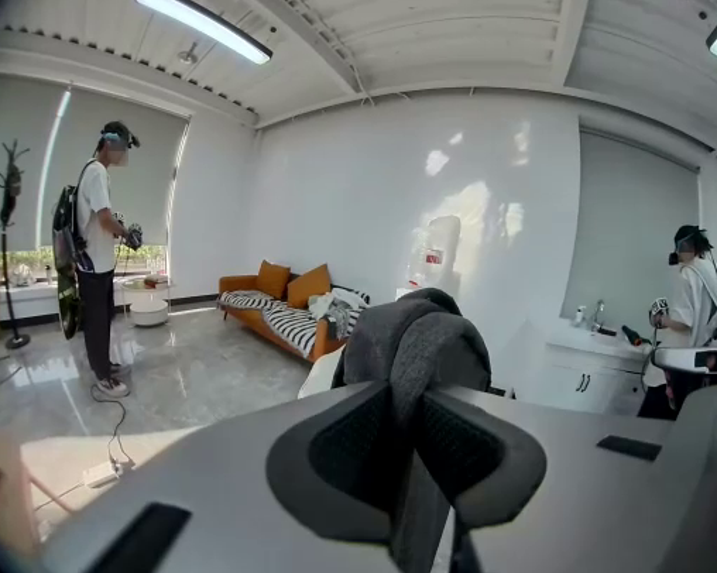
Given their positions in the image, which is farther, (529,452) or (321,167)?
(321,167)

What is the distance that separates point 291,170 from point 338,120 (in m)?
0.82

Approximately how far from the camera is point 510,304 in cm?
139.4

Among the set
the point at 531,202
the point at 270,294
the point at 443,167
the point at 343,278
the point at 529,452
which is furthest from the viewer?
the point at 270,294

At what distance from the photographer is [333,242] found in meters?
2.19

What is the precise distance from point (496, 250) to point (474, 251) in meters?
0.17

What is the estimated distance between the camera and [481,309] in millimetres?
1514

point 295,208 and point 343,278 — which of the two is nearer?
point 343,278

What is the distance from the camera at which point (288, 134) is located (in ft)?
8.07

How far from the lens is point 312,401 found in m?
0.09

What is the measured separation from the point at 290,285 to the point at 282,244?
634 mm

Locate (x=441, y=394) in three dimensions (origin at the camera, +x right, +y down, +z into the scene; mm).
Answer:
(37, 51, 89)

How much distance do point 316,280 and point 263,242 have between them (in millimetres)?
1188

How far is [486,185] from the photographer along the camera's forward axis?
4.570 feet

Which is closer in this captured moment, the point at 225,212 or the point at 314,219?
the point at 314,219

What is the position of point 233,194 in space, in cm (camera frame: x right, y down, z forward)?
(-181.4, -128.5, 276.5)

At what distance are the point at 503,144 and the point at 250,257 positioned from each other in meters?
3.24

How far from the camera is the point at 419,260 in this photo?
1.48 metres

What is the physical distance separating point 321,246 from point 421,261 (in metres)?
1.20

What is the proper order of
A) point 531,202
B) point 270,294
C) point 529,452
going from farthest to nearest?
point 270,294, point 531,202, point 529,452

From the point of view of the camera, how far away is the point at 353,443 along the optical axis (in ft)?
0.27

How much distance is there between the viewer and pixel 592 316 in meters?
0.99

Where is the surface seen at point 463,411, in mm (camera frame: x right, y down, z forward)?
(40, 51, 72)
